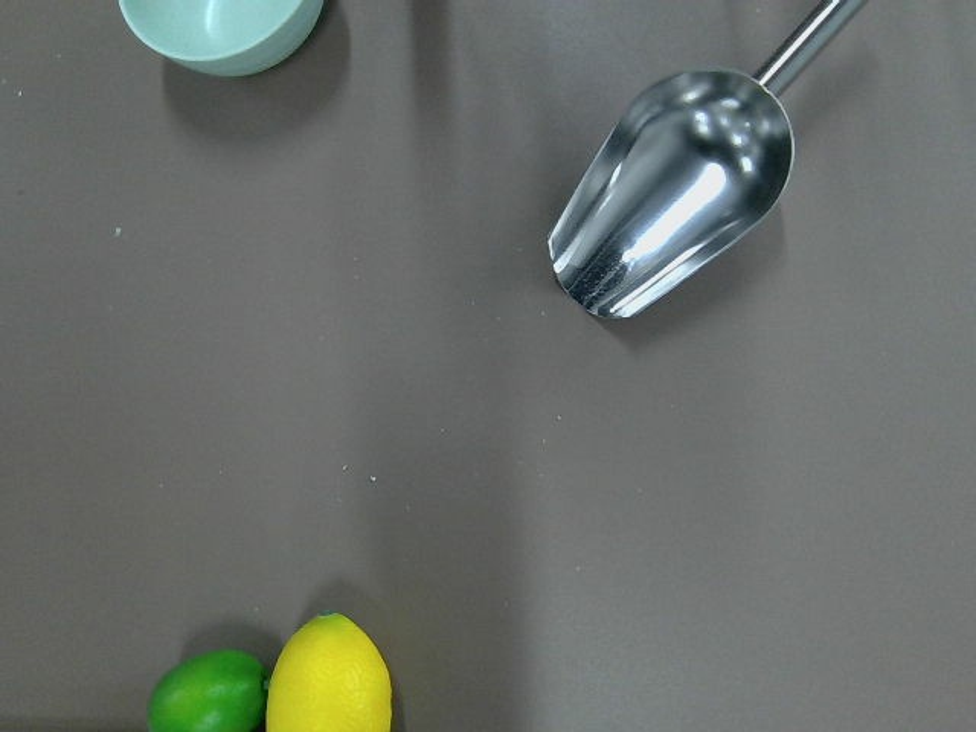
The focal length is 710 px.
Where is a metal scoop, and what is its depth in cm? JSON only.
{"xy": [690, 171], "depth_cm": 40.3}
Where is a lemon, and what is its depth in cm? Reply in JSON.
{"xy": [330, 679], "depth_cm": 36.6}
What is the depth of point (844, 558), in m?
0.388
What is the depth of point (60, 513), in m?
0.461
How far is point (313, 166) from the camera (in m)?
0.466
